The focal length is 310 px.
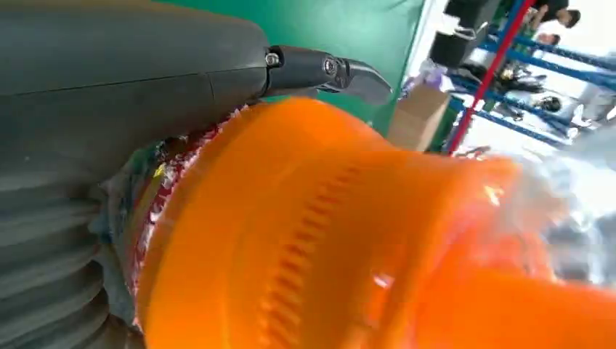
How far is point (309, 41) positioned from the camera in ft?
1.456

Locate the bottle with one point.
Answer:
(348,233)

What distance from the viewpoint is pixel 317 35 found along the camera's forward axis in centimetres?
44.9

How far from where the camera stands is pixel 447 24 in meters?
0.817
